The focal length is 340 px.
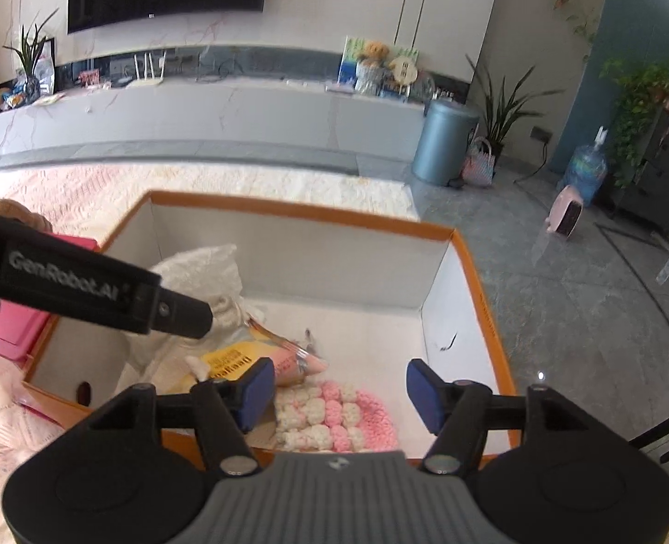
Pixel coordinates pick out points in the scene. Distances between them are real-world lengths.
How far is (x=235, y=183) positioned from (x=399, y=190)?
0.905 feet

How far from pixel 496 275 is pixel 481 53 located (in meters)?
1.291

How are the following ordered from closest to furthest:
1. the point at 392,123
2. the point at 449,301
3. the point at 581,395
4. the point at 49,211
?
1. the point at 449,301
2. the point at 49,211
3. the point at 581,395
4. the point at 392,123

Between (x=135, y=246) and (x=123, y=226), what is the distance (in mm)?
26

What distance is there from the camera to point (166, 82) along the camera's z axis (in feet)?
4.767

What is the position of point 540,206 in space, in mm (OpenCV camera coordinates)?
(1145, -376, 1676)

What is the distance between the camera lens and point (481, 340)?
225 mm

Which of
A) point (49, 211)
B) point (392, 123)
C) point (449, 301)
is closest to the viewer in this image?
point (449, 301)

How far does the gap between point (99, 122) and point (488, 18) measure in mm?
2179

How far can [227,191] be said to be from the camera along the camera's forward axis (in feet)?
1.642

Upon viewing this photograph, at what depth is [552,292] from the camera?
3.698 feet

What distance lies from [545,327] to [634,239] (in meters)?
1.538

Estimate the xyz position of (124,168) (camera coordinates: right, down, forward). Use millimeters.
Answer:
(-384, -192, 533)

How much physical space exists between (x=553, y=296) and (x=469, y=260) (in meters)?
1.105

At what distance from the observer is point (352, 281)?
335 millimetres

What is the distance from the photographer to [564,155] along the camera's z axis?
186.0 centimetres

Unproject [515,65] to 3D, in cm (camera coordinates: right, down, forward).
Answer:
(101.7, -118.8, 153.3)

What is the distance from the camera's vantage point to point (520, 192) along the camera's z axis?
174.3 centimetres

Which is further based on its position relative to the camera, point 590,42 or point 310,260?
point 590,42

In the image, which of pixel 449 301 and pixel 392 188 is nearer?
pixel 449 301

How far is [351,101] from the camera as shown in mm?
1521

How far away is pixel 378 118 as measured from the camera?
157.4 cm

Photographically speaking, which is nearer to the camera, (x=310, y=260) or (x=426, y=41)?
(x=310, y=260)
